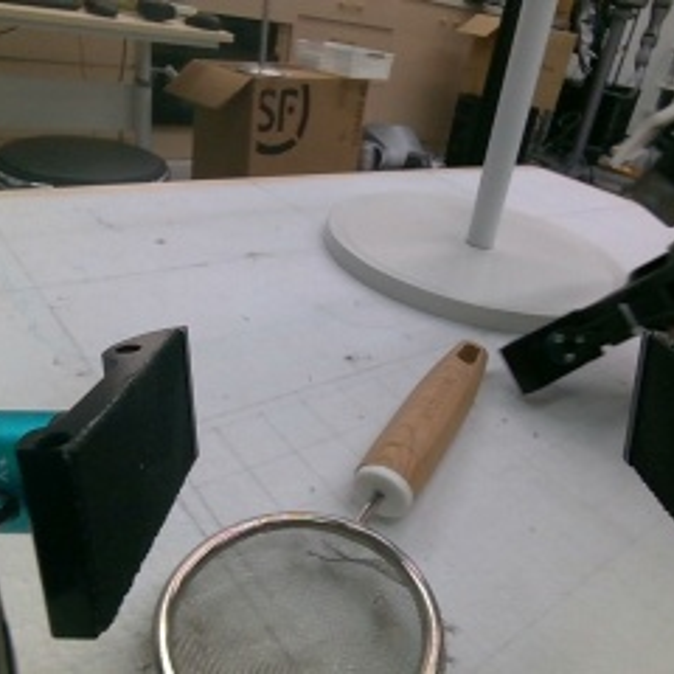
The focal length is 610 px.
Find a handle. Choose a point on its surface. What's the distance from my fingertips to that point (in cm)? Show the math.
Where the fingertips would meet: at (406, 377), depth ≈ 11.4 cm
Handle: at (400, 459), depth ≈ 20.2 cm
Forward = object depth - fingertip depth = 20.2 - 11.4 = 8.8 cm
Right of the fingertips ≈ 0.6 cm
Down from the fingertips ≈ 3.3 cm
Total distance = sqrt(forward^2 + right^2 + down^2) = sqrt(8.8^2 + 0.6^2 + 3.3^2) = 9.4 cm
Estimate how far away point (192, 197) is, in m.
0.45
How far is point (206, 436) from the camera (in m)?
0.23
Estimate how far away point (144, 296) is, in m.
0.31
